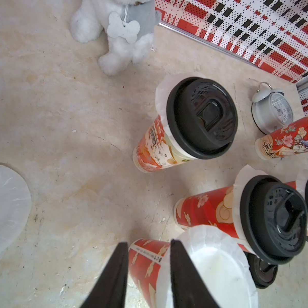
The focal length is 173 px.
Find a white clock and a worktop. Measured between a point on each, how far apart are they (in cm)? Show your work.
White clock: at (273, 109), depth: about 48.6 cm
Worktop: at (33, 106), depth: about 28.9 cm
Offset in the image plane: about 54.3 cm
Depth offset = 48.6 - 28.9 = 19.7 cm
Distance = sqrt(offset in the image plane^2 + depth offset^2) = sqrt(54.3^2 + 19.7^2) = 57.8 cm
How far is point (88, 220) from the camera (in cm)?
27.7
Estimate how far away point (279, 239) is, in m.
0.174
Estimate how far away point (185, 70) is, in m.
0.462
